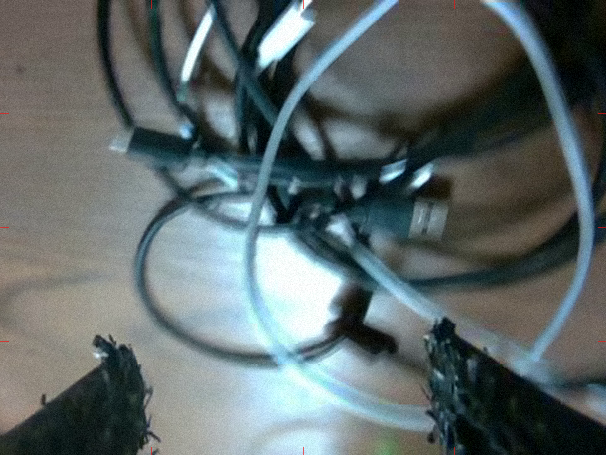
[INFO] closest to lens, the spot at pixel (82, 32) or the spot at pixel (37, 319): The spot at pixel (82, 32)
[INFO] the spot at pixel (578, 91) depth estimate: 12.9 centimetres
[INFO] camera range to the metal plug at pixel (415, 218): 15.1 centimetres
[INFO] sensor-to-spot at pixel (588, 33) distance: 12.3 centimetres
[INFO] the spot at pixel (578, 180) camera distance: 14.6 centimetres
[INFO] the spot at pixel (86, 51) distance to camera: 14.6 centimetres
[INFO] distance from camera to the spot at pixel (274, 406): 24.6 centimetres
